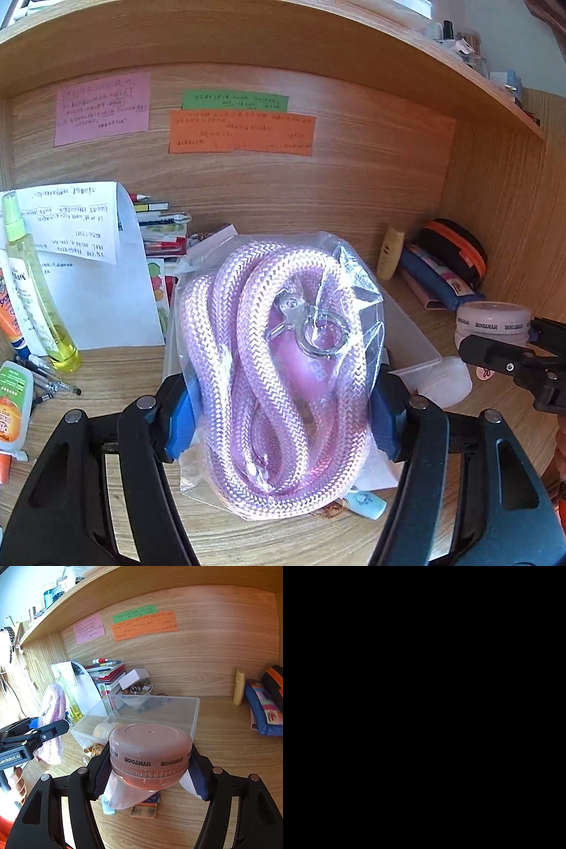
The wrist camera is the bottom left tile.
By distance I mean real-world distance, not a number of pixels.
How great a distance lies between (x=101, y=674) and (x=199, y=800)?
14.90 inches

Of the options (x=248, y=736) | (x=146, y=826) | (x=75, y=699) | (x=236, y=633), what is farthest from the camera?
(x=75, y=699)

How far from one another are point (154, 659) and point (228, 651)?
0.740 feet

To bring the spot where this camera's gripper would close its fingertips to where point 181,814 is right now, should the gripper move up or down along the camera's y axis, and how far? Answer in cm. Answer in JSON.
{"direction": "down", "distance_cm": 12.5}

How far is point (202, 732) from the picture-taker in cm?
28.3

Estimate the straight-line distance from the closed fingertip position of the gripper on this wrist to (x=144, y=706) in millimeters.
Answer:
231

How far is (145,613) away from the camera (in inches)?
12.50

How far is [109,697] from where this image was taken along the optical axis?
1.263 feet

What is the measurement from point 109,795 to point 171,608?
422mm

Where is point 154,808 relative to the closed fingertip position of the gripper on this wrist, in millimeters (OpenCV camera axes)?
(11, 116, 36)

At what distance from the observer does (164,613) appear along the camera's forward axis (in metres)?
0.301

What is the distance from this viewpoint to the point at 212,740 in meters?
0.256

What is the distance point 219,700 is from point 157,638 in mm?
263

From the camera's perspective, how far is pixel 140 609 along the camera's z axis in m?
0.314

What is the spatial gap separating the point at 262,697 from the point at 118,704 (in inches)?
15.74

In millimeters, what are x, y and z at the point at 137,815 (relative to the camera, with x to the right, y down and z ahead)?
(-9, 167, 159)

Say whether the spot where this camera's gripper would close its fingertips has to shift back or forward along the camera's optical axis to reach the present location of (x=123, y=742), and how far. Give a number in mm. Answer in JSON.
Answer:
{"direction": "back", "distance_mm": 48}

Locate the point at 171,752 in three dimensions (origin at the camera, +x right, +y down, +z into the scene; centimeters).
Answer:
(1.7, 2.6, 7.4)

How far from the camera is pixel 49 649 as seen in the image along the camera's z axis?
41.3 centimetres

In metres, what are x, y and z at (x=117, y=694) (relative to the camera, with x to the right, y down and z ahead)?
(-0.074, -0.042, 0.415)

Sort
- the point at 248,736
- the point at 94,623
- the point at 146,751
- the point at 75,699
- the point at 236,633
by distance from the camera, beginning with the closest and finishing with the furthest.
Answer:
the point at 146,751
the point at 248,736
the point at 236,633
the point at 94,623
the point at 75,699

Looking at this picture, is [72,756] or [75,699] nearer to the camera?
[72,756]

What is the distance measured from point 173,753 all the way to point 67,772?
31.0cm

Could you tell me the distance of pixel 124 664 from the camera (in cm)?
43.1

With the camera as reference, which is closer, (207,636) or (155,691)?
(207,636)

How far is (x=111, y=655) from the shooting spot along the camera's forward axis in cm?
44.3

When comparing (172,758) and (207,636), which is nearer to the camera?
(172,758)
